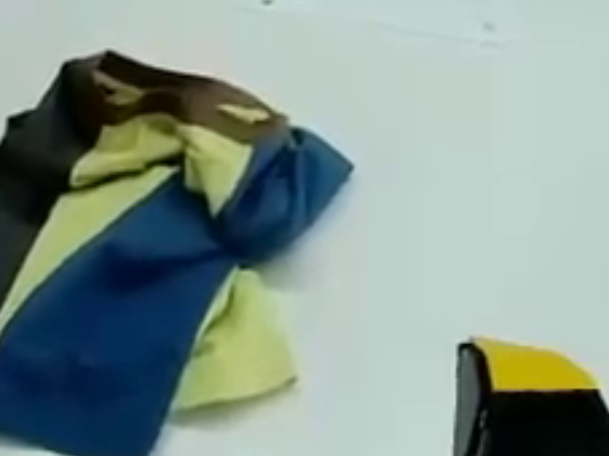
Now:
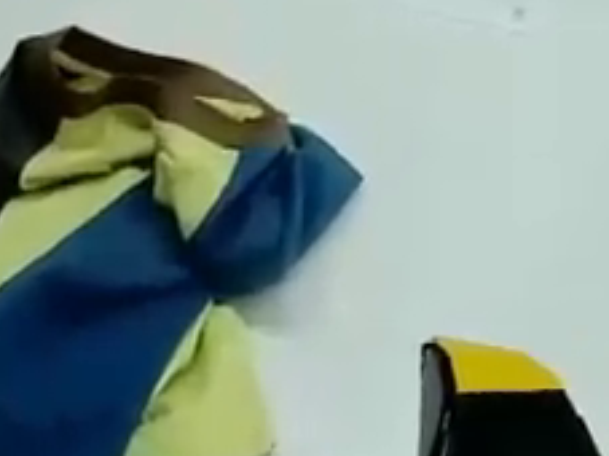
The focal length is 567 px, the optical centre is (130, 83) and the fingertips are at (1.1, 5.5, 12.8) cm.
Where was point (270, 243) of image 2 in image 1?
[280, 218]
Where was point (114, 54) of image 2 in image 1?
[142, 73]
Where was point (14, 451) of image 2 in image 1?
[82, 396]
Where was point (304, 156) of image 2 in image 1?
[304, 151]
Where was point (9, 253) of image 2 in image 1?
[66, 237]
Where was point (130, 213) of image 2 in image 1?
[166, 200]
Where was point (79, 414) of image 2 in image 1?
[135, 360]
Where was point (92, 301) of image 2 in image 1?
[140, 271]
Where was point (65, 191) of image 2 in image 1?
[108, 186]
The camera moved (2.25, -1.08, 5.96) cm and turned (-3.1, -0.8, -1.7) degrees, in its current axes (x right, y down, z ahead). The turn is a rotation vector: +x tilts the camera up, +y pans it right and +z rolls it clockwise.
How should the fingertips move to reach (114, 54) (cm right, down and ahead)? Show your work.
Same point in image 1: (142, 73)
Lens distortion: small
With the camera's turn undone = (142, 73) rotated by (3.1, 0.8, 1.7) degrees = (151, 43)
Parallax in x = 151 - 114 = 37 px
Pixels from centre = 151 - 130 = 21 px
Depth = (focal length * move right - pixels from centre * move ahead) / parallax = (567 * 2.25 - 21 * 5.96) / 37 = (1275.75 - 125.16) / 37 = 1150.59 / 37 = 31.1 cm
Right of the camera = (x - centre x) * depth / focal length = (114 - 130) * 31.1 / 567 = -0.9 cm
Down from the camera = (y - centre y) * depth / focal length = (54 - 83) * 31.1 / 567 = -1.6 cm
From the fingertips = (right, down, depth) - fingertips = (-0.9, -1.6, 31.1) - (1.1, 5.5, 12.8) = (-2.0, -7.1, 18.3) cm
Would the fingertips close on that exact spot? no
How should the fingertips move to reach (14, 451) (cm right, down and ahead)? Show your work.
Same point in image 1: (82, 396)
Lens distortion: too large to triangulate
Depth ~ 17.8 cm
Right of the camera ~ -4.4 cm
Down from the camera ~ 13.9 cm
From the fingertips = (right, down, depth) - fingertips = (-4.4, 13.9, 17.8) - (1.1, 5.5, 12.8) = (-5.5, 8.4, 5.0) cm
Would the fingertips close on that exact spot? no
